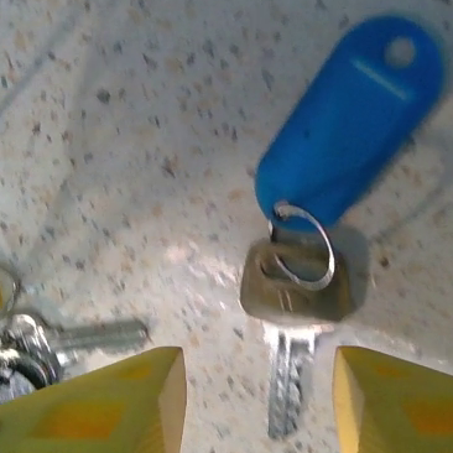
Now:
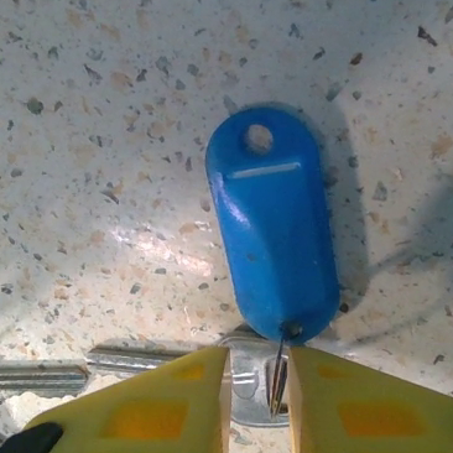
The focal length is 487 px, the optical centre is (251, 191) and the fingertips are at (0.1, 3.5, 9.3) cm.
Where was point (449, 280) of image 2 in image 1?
out of view
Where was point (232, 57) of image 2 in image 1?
[267, 34]
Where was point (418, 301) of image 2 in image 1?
out of view
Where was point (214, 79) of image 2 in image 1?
[253, 54]
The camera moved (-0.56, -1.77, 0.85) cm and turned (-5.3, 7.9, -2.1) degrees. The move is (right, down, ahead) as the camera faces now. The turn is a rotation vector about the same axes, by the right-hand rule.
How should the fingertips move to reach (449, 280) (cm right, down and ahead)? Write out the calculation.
Match in image 1: out of view, so can't triangulate
Estimated depth ≈ 9.3 cm
Right of the camera = (x - centre x) × depth / focal length = (449 - 251) × 9.3 / 487 = 3.8 cm
Down from the camera = (y - centre y) × depth / focal length = (280 - 191) × 9.3 / 487 = 1.7 cm
From the fingertips = (right, down, depth) - fingertips = (3.8, 1.7, 9.3) - (0.1, 3.5, 9.3) = (3.7, -1.8, 0.0) cm
Would closing now pinch that exact spot? maybe
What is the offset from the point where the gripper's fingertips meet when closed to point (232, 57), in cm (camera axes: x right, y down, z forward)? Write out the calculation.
Match in image 1: (267, 34)
Lens distortion: small
Corrected for the turn = (267, 34) rotated by (5.3, -7.9, 2.1) degrees = (206, -19)
Shift in y = -19 - 57 = -76 px
Pixels from centre = -19 - 191 = -210 px
Depth = (focal length × move down - pixels from centre × move ahead) / shift = (487 × (-1.77) - (-210) × 0.85) / (-76) = (-861.99 - (-178.5)) / (-76) = -683.49 / (-76) = 9.0 cm
Right of the camera = (x - centre x) × depth / focal length = (232 - 251) × 9.0 / 487 = -0.4 cm
Down from the camera = (y - centre y) × depth / focal length = (57 - 191) × 9.0 / 487 = -2.5 cm
From the fingertips = (right, down, depth) - fingertips = (-0.4, -2.5, 9.0) - (0.1, 3.5, 9.3) = (-0.5, -6.0, -0.3) cm
Would closing now pinch that exact spot? no
